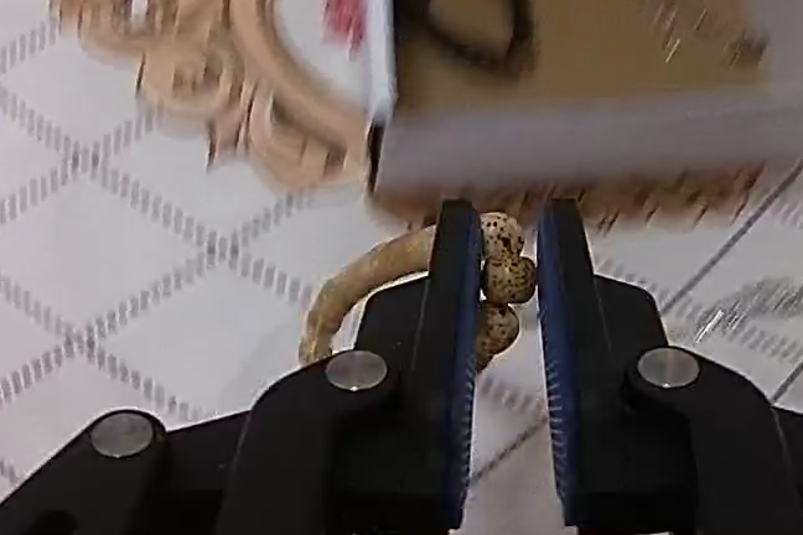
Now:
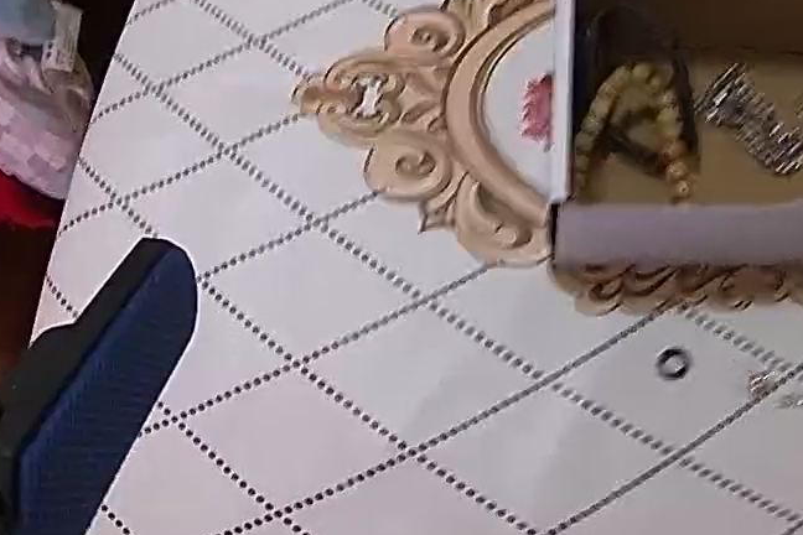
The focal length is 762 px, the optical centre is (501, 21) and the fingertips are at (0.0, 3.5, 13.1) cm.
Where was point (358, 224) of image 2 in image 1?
[135, 156]
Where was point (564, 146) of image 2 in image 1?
[385, 46]
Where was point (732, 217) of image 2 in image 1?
[583, 123]
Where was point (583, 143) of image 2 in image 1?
[401, 42]
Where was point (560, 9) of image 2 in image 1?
out of view
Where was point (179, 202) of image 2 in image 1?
out of view
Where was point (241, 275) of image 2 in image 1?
[1, 229]
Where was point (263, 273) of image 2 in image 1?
[26, 224]
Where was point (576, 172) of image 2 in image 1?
[399, 77]
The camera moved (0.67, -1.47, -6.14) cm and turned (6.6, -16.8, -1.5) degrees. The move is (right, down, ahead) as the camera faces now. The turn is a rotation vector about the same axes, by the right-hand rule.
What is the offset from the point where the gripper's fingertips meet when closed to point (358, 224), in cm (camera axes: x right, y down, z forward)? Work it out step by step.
Same point in image 1: (135, 156)
Lens distortion: too large to triangulate
Depth by eye ~ 33.5 cm
Right of the camera ~ -6.5 cm
Down from the camera ~ 9.3 cm
From the fingertips = (right, down, depth) - fingertips = (-6.5, 9.3, 33.5) - (0.0, 3.5, 13.1) = (-6.5, 5.8, 20.4) cm
Is that point where the fingertips would close? no
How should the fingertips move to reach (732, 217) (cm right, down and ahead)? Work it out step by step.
Same point in image 1: (583, 123)
Lens distortion: too large to triangulate
Depth by eye ~ 26.5 cm
Right of the camera ~ 8.5 cm
Down from the camera ~ 7.2 cm
From the fingertips = (right, down, depth) - fingertips = (8.5, 7.2, 26.5) - (0.0, 3.5, 13.1) = (8.5, 3.7, 13.4) cm
Is that point where the fingertips would close? no
